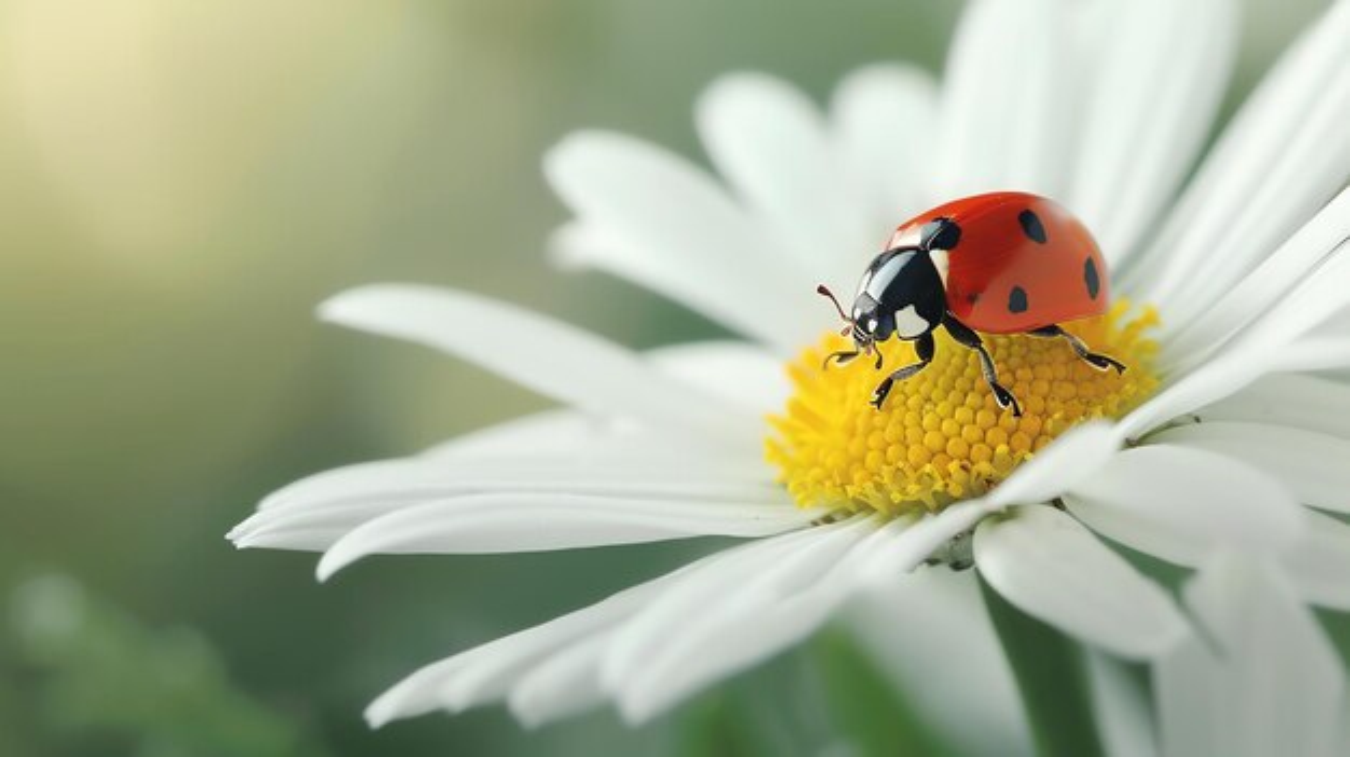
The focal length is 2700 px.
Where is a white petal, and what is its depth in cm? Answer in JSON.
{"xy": [458, 488], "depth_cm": 7.1}
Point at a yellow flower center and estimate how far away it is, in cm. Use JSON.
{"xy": [949, 415], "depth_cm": 7.3}
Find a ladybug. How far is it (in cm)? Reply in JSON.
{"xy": [977, 283], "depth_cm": 7.3}
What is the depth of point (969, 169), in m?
0.090
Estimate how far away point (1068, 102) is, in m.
0.088
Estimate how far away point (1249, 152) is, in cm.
7.8
